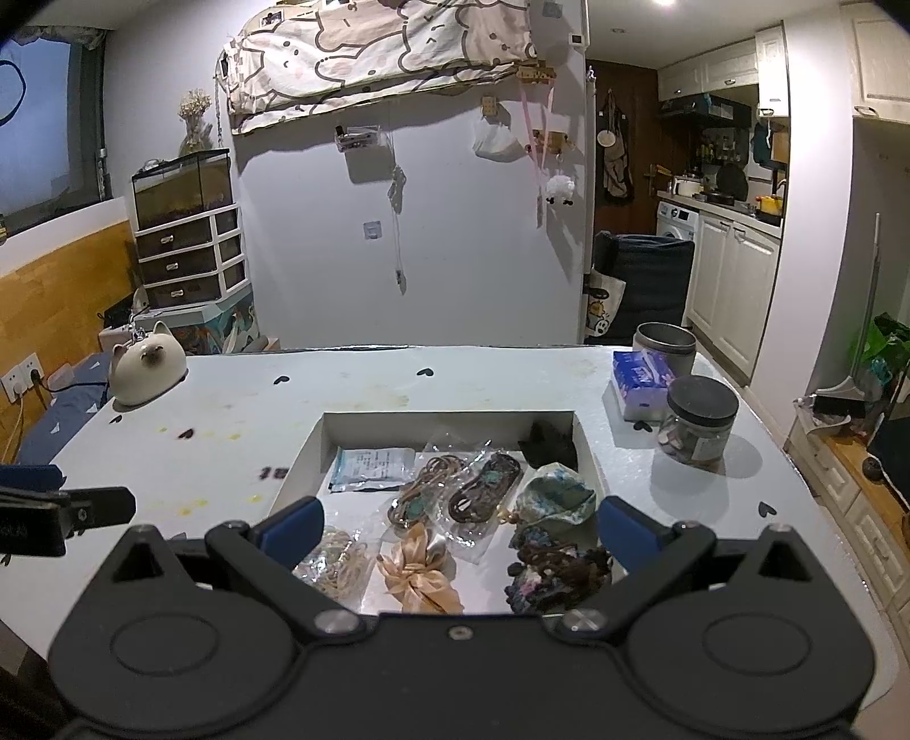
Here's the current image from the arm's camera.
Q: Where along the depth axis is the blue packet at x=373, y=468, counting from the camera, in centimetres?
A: 48.7 cm
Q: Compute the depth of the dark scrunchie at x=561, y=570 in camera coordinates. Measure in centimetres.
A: 30.5 cm
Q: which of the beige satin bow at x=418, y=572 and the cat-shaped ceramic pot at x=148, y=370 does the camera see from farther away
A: the cat-shaped ceramic pot
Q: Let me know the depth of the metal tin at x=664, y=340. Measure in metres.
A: 0.671 m
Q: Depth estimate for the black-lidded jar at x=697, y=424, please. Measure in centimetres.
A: 44.8 cm
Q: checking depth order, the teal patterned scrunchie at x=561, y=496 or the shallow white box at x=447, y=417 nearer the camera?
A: the teal patterned scrunchie
